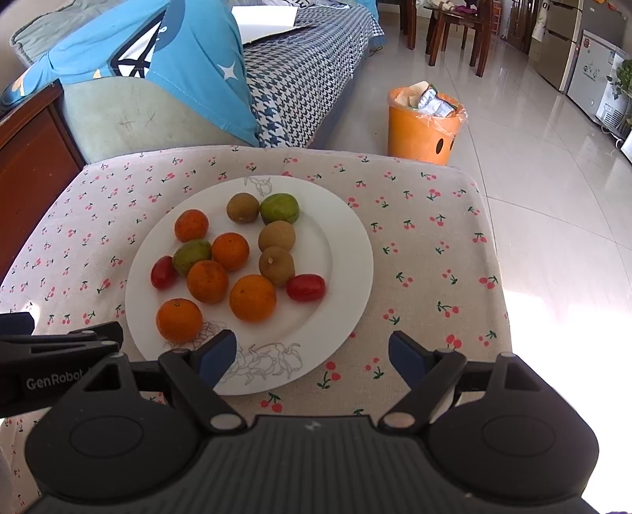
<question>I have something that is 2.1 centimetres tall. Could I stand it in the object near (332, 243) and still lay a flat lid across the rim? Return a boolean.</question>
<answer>false</answer>
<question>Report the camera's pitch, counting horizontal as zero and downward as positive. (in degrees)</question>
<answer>54</answer>
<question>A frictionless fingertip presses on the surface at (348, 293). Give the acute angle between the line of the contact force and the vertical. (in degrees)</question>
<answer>14</answer>
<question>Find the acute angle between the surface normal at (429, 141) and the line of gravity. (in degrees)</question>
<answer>86</answer>
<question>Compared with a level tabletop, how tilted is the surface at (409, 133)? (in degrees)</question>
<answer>85</answer>
